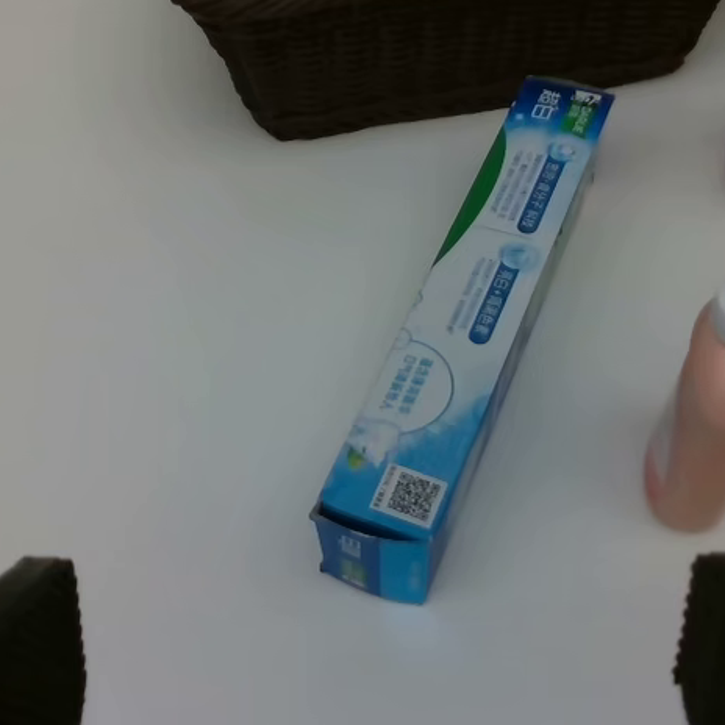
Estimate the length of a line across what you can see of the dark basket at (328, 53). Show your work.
Physical span ≈ 23.8 cm
Edges: (222, 57), (683, 57)
Span in the image = 683 − 222 = 461 px
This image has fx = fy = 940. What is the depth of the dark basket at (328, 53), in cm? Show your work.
Distance from the camera = focal length × physical span ÷ span in the image = 940 × 23.8 ÷ 461 = 48.5 cm
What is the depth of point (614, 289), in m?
0.433
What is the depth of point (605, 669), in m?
0.336
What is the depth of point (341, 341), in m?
0.423
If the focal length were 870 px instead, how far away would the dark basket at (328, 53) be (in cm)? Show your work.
Distance from the camera = focal length × physical span ÷ span in the image = 870 × 23.8 ÷ 461 = 44.9 cm
